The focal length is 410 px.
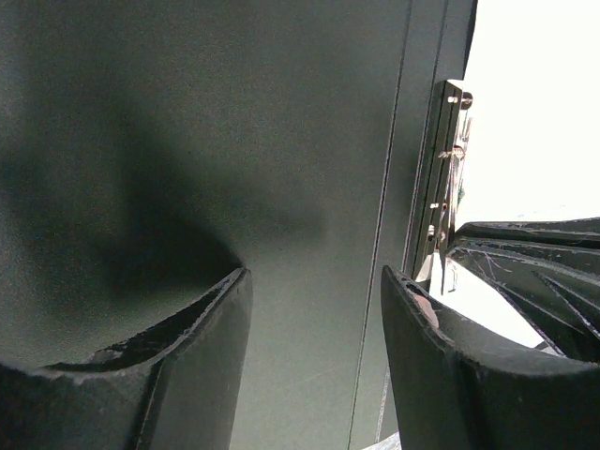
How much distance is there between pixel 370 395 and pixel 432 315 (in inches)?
5.66

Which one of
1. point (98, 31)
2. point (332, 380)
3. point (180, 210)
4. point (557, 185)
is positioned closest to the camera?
point (98, 31)

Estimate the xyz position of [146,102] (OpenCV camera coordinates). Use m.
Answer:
(-0.043, -0.035, 0.117)

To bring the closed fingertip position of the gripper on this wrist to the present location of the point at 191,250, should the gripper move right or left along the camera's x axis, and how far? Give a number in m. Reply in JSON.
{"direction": "left", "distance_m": 0.041}

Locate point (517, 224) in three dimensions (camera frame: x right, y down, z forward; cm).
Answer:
(9.1, 0.0, 16.6)

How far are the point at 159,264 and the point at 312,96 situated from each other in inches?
3.06

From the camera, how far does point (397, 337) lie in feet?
0.38

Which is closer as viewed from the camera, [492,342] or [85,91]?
[492,342]

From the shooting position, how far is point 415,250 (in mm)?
201

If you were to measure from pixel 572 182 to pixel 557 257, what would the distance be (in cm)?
15.6

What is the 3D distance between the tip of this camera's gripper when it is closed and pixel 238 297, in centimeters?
3.4

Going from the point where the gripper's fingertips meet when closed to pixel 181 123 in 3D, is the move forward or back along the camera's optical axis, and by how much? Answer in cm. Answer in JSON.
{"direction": "back", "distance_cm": 2.6}

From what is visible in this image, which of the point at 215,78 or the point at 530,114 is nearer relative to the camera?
the point at 215,78

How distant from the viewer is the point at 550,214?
263 millimetres

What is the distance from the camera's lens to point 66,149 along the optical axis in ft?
0.36

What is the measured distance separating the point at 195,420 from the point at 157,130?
8.0cm

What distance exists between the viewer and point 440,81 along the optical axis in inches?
6.81

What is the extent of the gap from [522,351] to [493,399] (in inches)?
1.07

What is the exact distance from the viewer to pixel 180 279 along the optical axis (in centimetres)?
13.9

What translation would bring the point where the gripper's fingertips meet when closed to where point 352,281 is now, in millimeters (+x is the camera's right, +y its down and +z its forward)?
(19, 7, 34)

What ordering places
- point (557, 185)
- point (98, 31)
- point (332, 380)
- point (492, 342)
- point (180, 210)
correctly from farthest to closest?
1. point (557, 185)
2. point (332, 380)
3. point (180, 210)
4. point (98, 31)
5. point (492, 342)

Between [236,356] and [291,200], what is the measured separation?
6.0 centimetres

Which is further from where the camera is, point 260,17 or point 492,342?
point 260,17

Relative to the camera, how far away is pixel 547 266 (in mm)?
148

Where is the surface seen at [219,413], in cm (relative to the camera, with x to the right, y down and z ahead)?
(-2.0, 4.8, 10.3)

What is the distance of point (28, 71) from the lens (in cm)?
10.1

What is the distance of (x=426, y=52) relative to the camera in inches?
6.47
